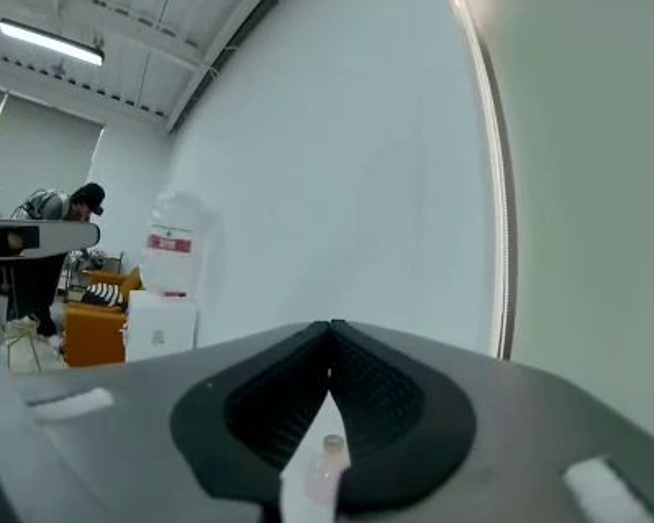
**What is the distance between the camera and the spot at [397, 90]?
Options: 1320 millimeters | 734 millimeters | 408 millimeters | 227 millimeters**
408 millimeters

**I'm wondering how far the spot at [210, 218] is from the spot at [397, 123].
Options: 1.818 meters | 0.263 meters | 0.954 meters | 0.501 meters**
0.954 meters

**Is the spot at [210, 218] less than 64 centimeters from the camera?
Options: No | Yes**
No

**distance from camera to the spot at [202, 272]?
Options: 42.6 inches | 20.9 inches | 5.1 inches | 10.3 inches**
42.6 inches

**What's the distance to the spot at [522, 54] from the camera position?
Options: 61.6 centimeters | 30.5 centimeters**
30.5 centimeters

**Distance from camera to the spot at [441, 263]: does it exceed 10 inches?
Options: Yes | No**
Yes

